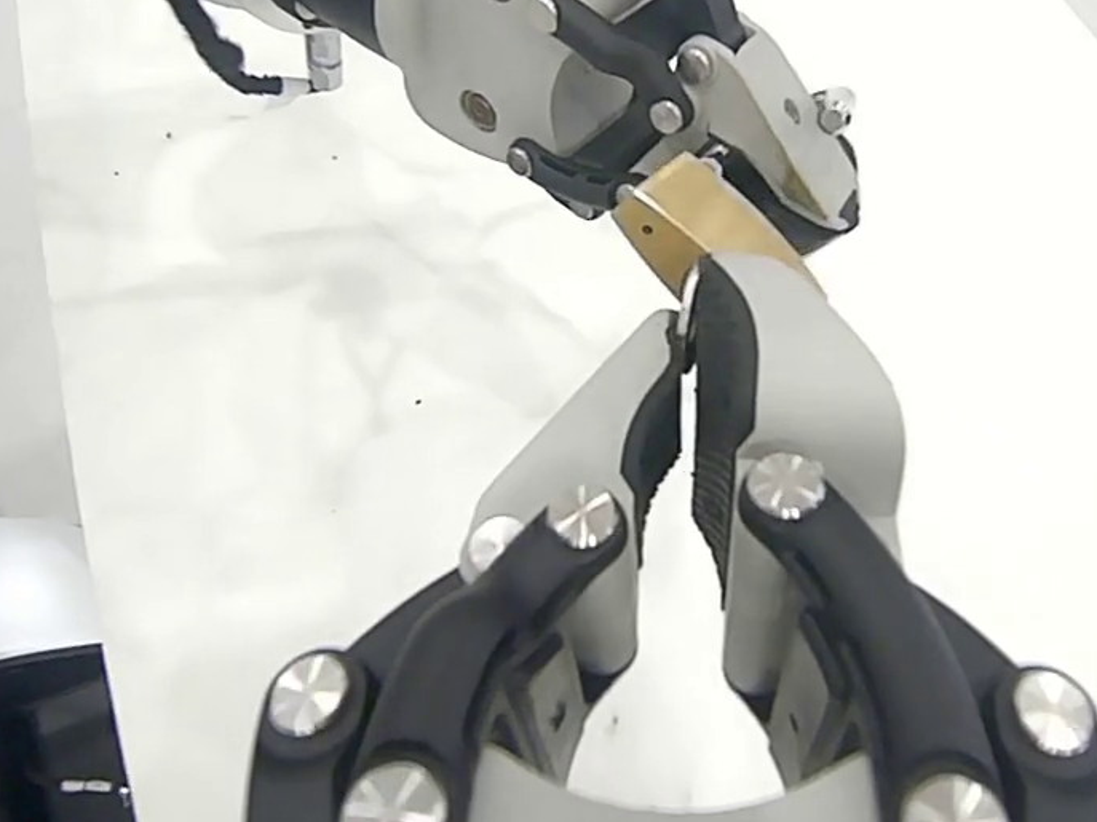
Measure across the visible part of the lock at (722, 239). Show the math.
True span ≈ 2.5 cm
Edges: (668, 289), (756, 208)
Span in the image = √((756 − 668)² + (289 − 208)²) = 120 px
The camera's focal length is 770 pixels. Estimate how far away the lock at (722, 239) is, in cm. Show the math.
Distance from the camera = focal length × true span / span in the image = 770 × 2.5 / 120 = 16.0 cm
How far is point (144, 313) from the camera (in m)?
0.36
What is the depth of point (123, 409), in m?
0.34
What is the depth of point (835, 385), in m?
0.10
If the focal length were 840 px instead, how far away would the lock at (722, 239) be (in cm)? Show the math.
Distance from the camera = focal length × true span / span in the image = 840 × 2.5 / 120 = 17.5 cm
